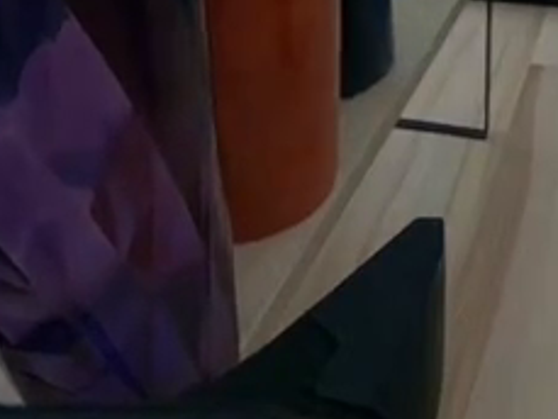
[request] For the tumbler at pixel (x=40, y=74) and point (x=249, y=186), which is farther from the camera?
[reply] point (x=249, y=186)
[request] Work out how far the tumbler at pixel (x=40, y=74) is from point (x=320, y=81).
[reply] 0.129 m
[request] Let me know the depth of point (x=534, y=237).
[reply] 0.495 m
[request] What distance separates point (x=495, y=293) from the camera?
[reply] 0.463 m
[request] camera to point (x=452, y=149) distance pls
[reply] 0.582 m
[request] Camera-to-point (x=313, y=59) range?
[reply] 0.272 m
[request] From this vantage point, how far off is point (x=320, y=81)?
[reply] 0.282 m
